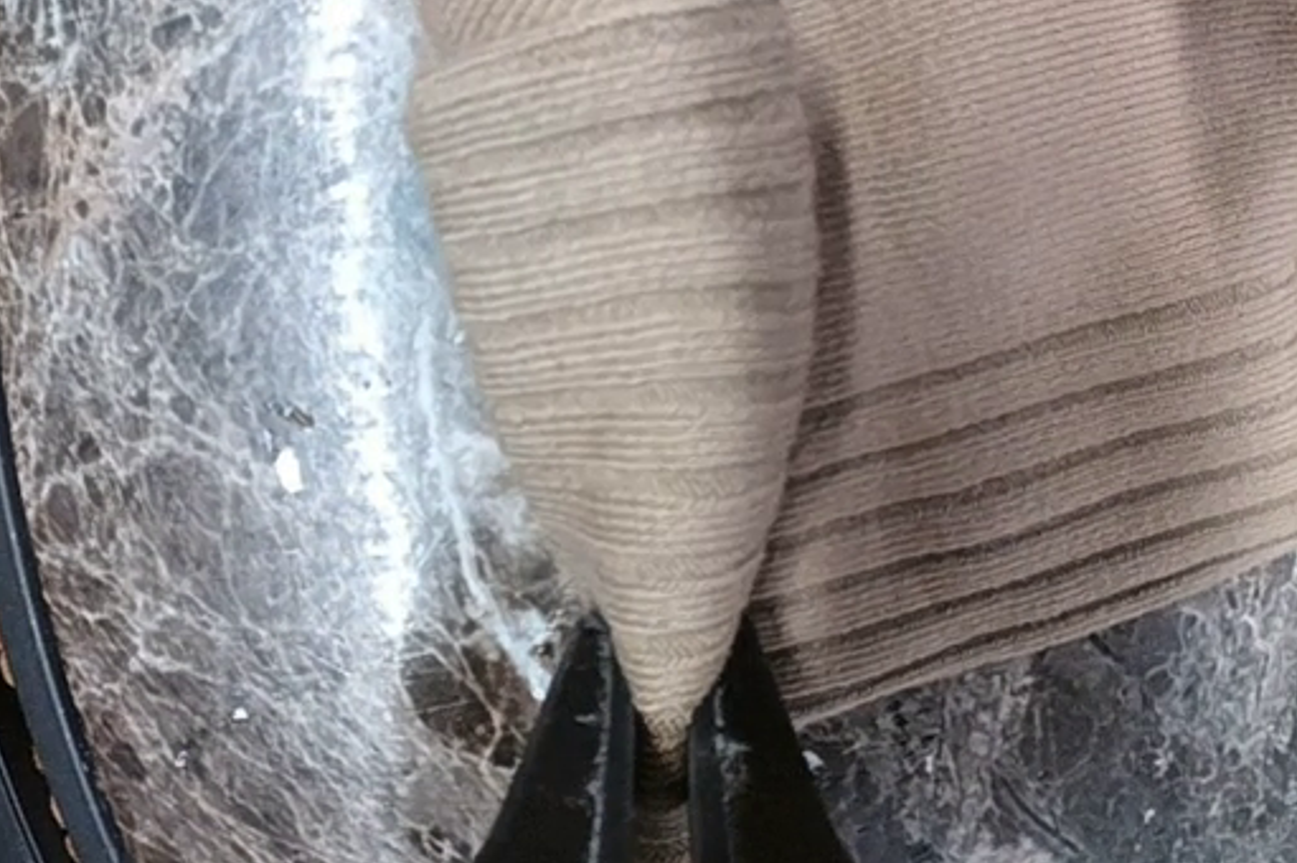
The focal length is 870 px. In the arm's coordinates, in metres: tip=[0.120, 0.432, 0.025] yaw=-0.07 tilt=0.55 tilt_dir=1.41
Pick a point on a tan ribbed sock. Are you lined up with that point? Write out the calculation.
Tan ribbed sock: at (1120, 178)
Spot straight below the gripper: (663, 661)
Gap right in the picture: about 0.051 m
Gap up in the picture: about 0.049 m
Picture right, in the arm's axes = (cos(yaw), sin(yaw)) = (cos(-0.07), sin(-0.07)) = (0.998, -0.070)
Picture up, in the arm's axes = (-sin(yaw), cos(yaw)) = (0.070, 0.998)
Move = gap right * picture right + gap up * picture up = 0.051 * (0.998, -0.070) + 0.049 * (0.070, 0.998) = (0.054, 0.045) m
Target = tip + move = (0.120, 0.432) + (0.054, 0.045) = (0.174, 0.477) m
Length of the move = sqrt(0.054^2 + 0.045^2) = 0.070 m
Lined up (within 0.02 m)? 0.070 >= 0.02, so no
